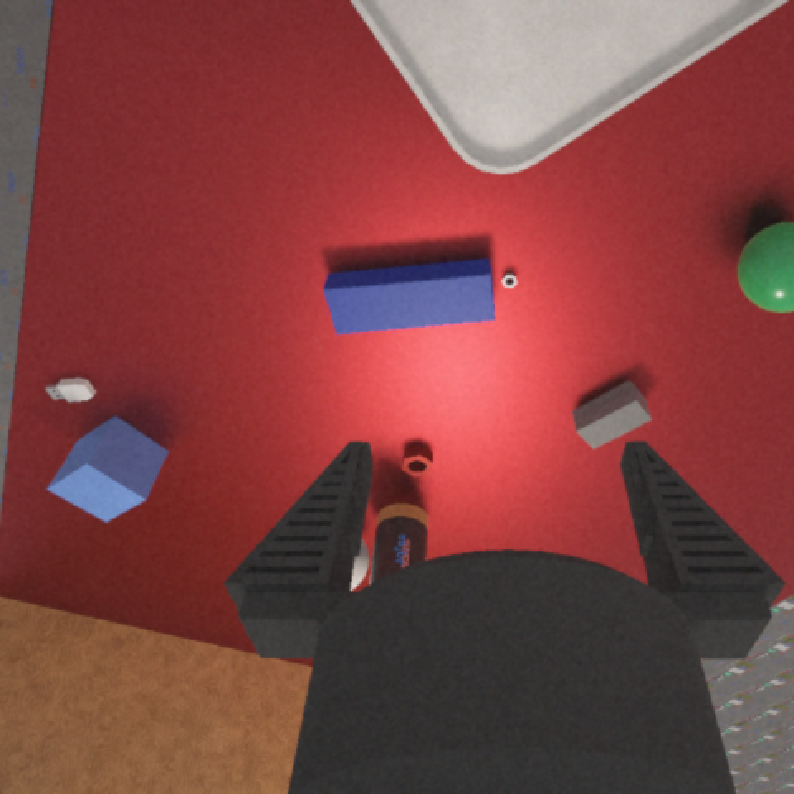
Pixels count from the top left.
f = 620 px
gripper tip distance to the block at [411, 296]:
10.9 inches
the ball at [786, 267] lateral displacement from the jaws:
right: 7.2 inches
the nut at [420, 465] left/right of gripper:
left
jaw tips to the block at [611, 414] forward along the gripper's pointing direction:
9.7 inches
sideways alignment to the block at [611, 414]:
right: 4.1 inches
